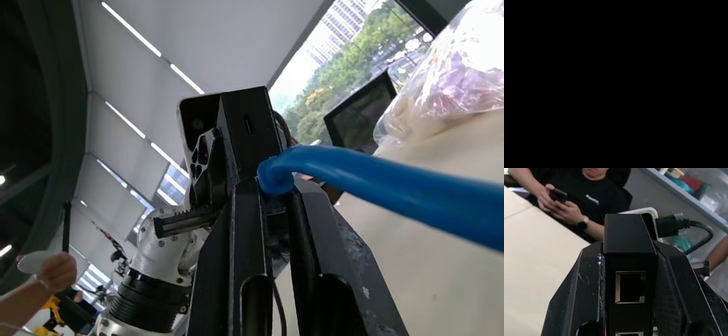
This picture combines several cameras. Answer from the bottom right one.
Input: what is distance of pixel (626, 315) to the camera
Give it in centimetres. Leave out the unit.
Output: 9.0
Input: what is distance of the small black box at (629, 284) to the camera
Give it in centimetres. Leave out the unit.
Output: 8.5
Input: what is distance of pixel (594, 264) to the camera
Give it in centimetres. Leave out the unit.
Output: 7.3
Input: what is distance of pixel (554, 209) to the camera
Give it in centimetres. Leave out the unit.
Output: 86.6
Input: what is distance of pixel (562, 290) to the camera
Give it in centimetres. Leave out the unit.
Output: 7.1
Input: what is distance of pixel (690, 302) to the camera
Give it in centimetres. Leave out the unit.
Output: 6.4
